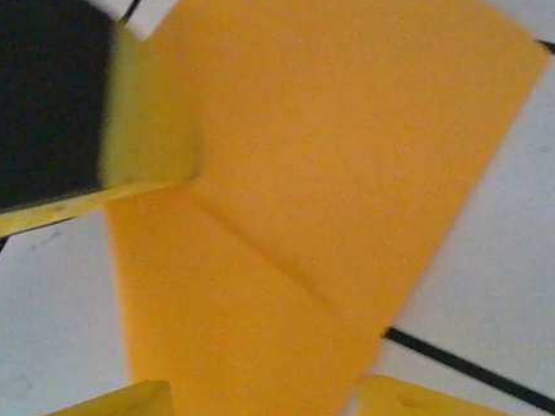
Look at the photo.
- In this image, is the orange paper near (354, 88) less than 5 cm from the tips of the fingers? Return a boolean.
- False
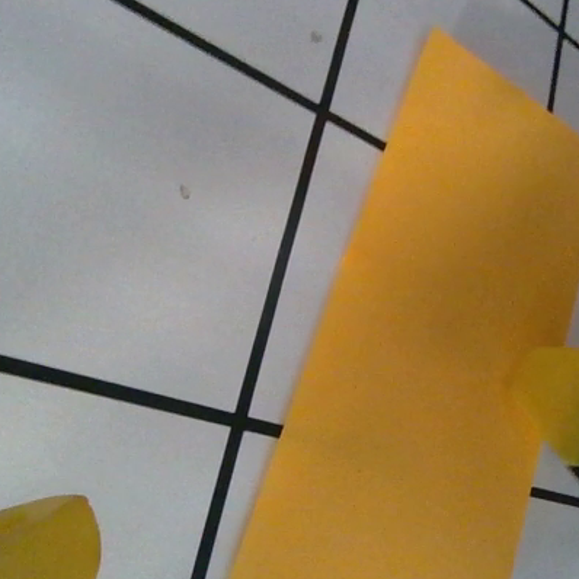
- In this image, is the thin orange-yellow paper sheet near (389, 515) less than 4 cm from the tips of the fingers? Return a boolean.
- False
